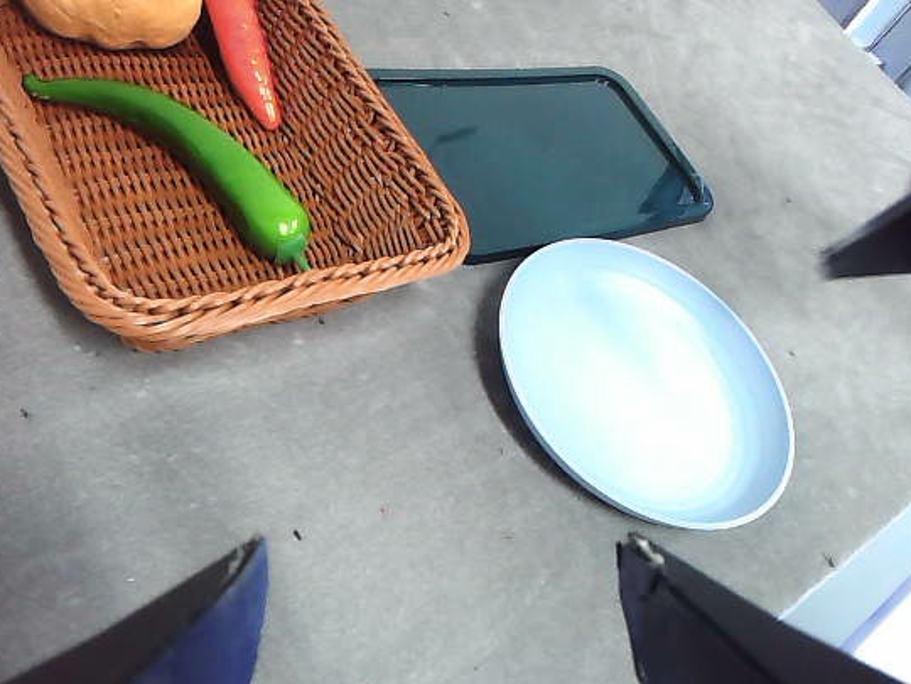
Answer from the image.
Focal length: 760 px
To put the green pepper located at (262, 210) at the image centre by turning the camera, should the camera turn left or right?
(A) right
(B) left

B

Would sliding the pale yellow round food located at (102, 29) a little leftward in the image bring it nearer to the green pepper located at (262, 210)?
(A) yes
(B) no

B

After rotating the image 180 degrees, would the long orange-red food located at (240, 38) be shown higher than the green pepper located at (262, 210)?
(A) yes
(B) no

B

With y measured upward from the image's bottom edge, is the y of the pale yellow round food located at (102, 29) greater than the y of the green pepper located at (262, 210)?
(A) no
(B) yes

B

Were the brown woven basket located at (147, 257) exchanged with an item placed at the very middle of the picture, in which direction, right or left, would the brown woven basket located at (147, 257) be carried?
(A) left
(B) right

B

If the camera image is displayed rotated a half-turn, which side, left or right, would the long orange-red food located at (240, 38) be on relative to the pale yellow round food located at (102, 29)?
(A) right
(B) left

B

